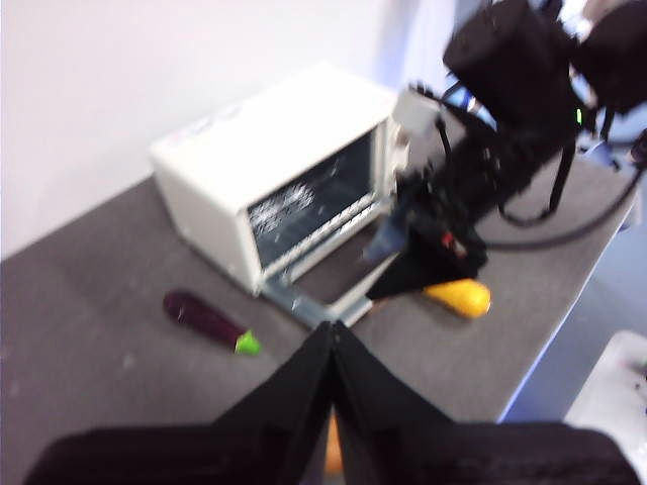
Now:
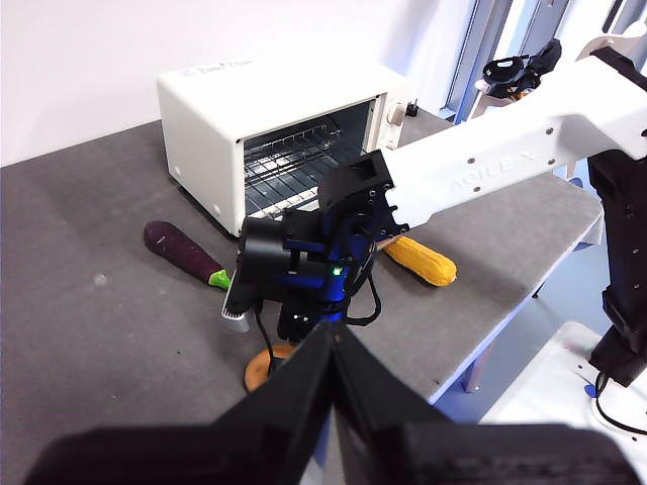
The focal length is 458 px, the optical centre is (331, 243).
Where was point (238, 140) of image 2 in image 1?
[240, 211]
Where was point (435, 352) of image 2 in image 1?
[480, 393]
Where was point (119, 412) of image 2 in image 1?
out of view
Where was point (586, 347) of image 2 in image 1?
[642, 363]
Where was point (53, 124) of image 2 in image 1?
[57, 199]
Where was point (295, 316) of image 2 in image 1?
hidden
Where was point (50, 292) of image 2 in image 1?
[81, 386]
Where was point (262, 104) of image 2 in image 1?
[259, 161]
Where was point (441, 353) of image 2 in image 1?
[486, 393]
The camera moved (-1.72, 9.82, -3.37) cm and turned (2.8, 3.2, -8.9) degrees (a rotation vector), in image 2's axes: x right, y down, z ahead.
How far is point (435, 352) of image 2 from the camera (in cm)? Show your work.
Match in image 1: (480, 393)
Lens distortion: small
Without the rotation = (480, 393) rotated by (-2.8, -3.2, 8.9) degrees = (428, 435)
Disparity in y = 435 - 352 = 83 px
Pixels from centre = 435 - 243 = 192 px
Depth = (focal length * move down - pixels from centre * move ahead) / disparity = (458 * 9.82 - 192 * (-3.37)) / 83 = (4497.56 - (-647.04)) / 83 = 5144.6 / 83 = 62.0 cm
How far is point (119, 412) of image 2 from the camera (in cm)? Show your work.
Match in image 1: out of view, so can't triangulate
Estimated depth ~ 51.4 cm
